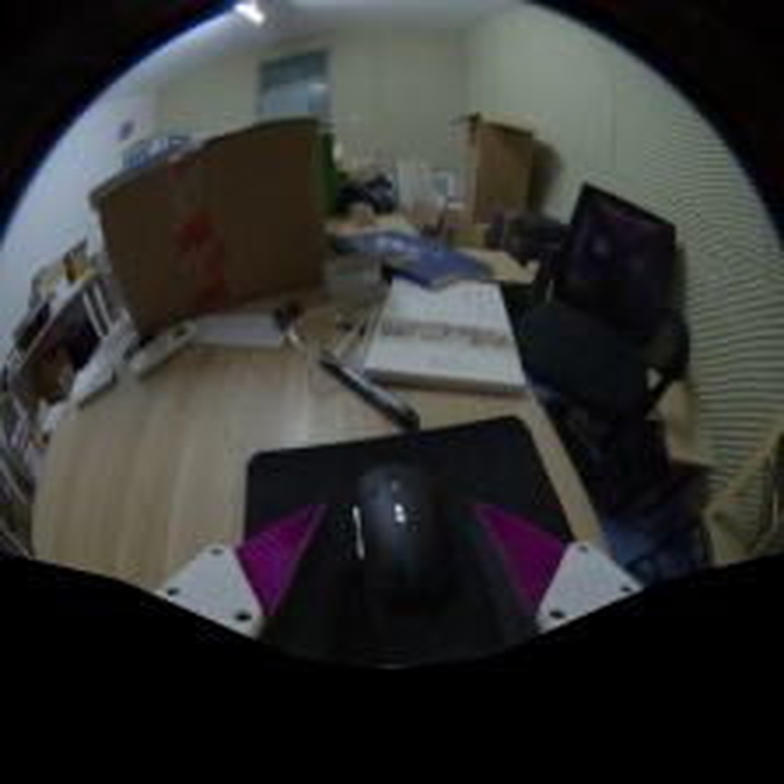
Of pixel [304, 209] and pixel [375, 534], pixel [304, 209] is higher.
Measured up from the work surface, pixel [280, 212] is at 14.8 centimeters.
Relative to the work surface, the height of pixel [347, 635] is 0.0 centimeters.
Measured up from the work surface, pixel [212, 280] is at 6.2 centimeters.
